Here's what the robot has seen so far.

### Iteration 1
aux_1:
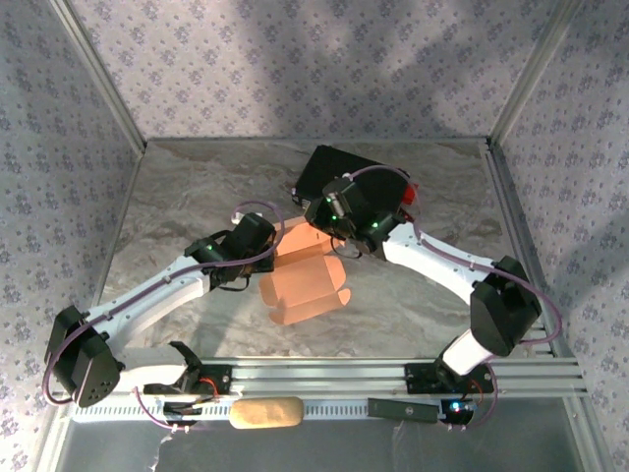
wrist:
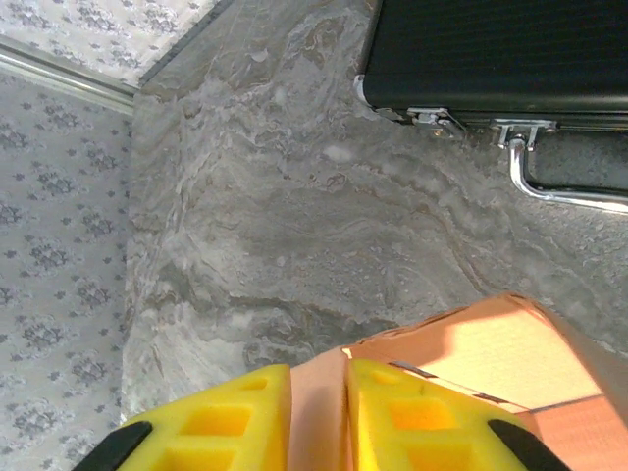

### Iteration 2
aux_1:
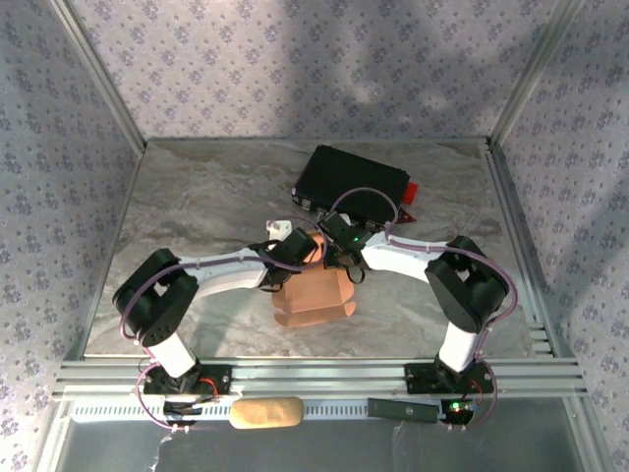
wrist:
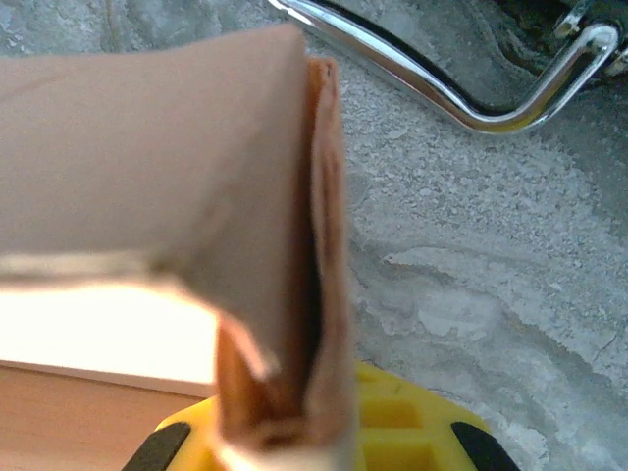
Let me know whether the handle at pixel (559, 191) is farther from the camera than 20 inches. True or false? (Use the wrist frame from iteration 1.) False.
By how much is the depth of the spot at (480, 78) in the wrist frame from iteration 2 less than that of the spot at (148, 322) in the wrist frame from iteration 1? 16.3 inches.
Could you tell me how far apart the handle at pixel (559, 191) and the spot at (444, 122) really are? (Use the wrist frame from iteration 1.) Around 2.9 inches.
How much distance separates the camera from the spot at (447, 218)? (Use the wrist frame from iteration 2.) Around 4.7 inches.
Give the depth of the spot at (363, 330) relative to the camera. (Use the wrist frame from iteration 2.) Around 4.7 inches.
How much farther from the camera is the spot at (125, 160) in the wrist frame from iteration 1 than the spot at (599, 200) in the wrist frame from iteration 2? 22.5 inches.
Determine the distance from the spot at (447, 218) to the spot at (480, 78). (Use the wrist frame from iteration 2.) Around 1.8 inches.
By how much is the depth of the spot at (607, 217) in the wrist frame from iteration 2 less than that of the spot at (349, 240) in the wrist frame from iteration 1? 7.9 inches.
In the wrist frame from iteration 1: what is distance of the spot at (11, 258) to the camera Around 21.2 inches.
